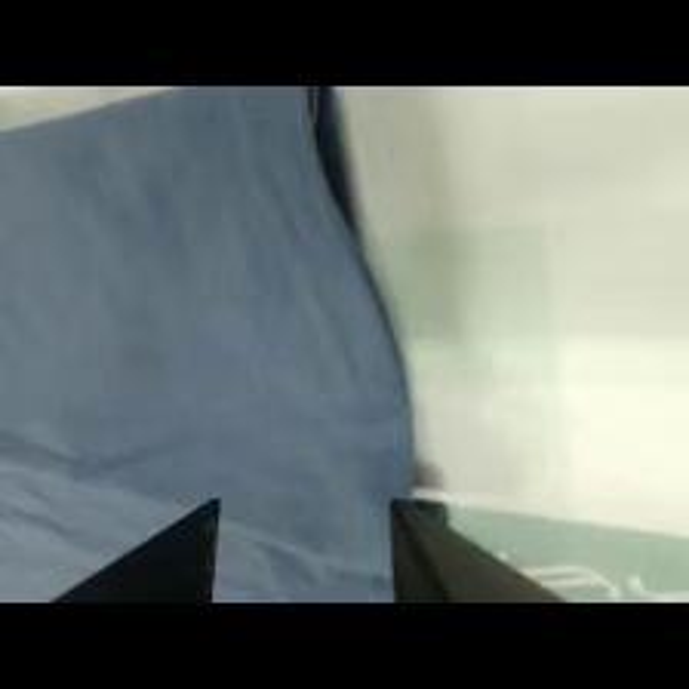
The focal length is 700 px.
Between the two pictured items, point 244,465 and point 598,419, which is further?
point 244,465

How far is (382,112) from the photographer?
0.549 feet

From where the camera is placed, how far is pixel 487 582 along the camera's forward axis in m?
0.140

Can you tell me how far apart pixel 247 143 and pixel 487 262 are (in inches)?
2.86

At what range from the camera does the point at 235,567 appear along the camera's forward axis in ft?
0.970

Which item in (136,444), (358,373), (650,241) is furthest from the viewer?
(136,444)

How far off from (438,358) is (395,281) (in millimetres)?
24

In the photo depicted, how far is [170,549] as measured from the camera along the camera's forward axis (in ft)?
0.512

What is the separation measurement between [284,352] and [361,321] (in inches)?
1.26

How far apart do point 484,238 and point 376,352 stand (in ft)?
0.157

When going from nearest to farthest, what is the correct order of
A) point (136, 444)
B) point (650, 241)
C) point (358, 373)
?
point (650, 241) < point (358, 373) < point (136, 444)

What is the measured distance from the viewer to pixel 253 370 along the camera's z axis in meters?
0.234

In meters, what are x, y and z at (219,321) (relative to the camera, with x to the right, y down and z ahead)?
(-0.026, -0.020, 0.231)

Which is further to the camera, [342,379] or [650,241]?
[342,379]

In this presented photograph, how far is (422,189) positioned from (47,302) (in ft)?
0.548

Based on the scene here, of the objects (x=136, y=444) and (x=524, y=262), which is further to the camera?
(x=136, y=444)

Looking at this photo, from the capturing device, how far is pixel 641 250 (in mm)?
152

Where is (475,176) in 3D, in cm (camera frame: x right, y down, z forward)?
(4.1, -4.8, 16.3)

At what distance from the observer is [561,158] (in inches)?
5.97

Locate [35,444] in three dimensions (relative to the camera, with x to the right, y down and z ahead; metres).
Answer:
(-0.126, 0.029, 0.336)

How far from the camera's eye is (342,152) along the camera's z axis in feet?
0.584

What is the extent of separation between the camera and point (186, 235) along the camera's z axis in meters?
0.220

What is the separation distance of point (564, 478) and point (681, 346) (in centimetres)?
4.9
